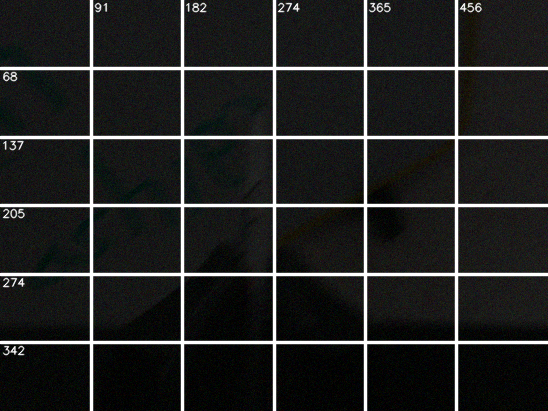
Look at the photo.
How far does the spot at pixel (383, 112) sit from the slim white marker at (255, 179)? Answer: 0.063 m.
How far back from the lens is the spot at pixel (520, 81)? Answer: 0.254 m.
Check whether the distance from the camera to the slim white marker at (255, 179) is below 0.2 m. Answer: Yes.
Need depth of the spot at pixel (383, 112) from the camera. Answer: 0.165 m.
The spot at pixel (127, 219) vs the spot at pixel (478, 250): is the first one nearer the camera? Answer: Yes.
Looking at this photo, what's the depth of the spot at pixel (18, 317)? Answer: 0.181 m.
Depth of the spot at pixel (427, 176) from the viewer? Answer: 0.243 m.
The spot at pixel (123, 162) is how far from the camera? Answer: 0.150 m.
